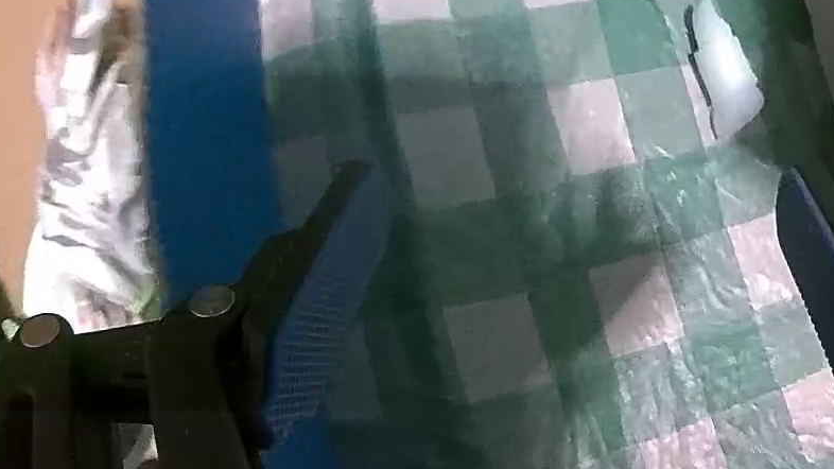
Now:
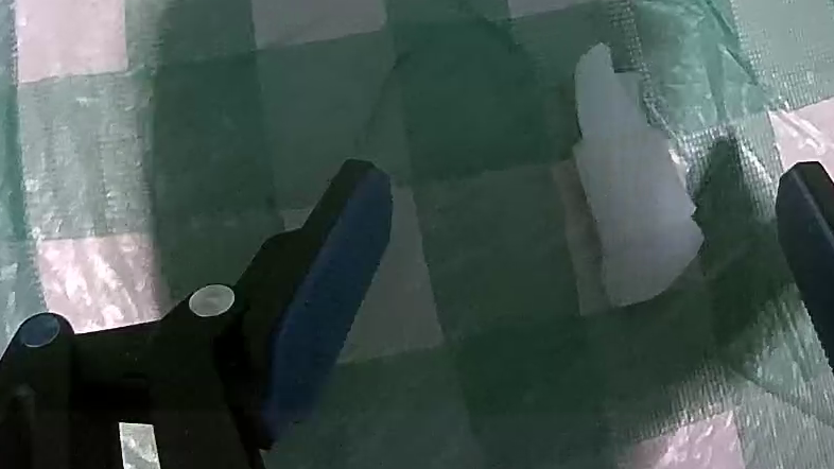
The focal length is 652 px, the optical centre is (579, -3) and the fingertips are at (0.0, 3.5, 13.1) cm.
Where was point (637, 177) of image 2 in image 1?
[731, 59]
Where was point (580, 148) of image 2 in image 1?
[698, 52]
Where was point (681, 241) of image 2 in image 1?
[755, 96]
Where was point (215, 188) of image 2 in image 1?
[510, 79]
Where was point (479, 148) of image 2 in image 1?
[645, 57]
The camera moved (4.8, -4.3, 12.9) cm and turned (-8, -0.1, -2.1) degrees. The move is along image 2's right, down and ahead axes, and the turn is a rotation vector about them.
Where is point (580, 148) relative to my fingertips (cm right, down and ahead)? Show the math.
Same point in image 1: (698, 52)
Lens distortion: small
Without the rotation = (698, 52) rotated by (8, 0.1, 2.1) degrees = (698, -35)
Parallax in y = -35 − 148 = -183 px
Pixels from centre = -35 − (-3) = -32 px
Depth = (focal length × move down − pixels from centre × move ahead) / parallax = (652 × (-4.3) − (-32) × 12.9) / (-183) = (-2803.6 − (-412.8)) / (-183) = -2390.8 / (-183) = 13.1 cm
Right of the camera = (x − centre x) × depth / focal length = (580 − 579) × 13.1 / 652 = 0.0 cm
Down from the camera = (y − centre y) × depth / focal length = (148 − (-3)) × 13.1 / 652 = 3.0 cm
From the fingertips = (right, down, depth) − fingertips = (0.0, 3.0, 13.1) − (0.0, 3.5, 13.1) = (0.0, -0.5, 0.0) cm
Would closing now pinch that exact spot? yes
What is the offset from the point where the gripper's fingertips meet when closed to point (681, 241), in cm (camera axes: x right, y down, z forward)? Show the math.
Same point in image 1: (755, 96)
Lens distortion: small
Without the rotation = (755, 96) rotated by (8, 0.1, 2.1) degrees = (752, 11)
Parallax in y = 11 − 241 = -230 px
Pixels from centre = 11 − (-3) = 14 px
Depth = (focal length × move down − pixels from centre × move ahead) / parallax = (652 × (-4.3) − 14 × 12.9) / (-230) = (-2803.6 − 180.6) / (-230) = -2984.2 / (-230) = 13.0 cm
Right of the camera ≈ 2.2 cm
Down from the camera ≈ 5.2 cm
From the fingertips = (right, down, depth) − fingertips = (2.2, 5.2, 13.0) − (0.0, 3.5, 13.1) = (2.2, 1.7, -0.1) cm
Would closing now pinch that exact spot? maybe
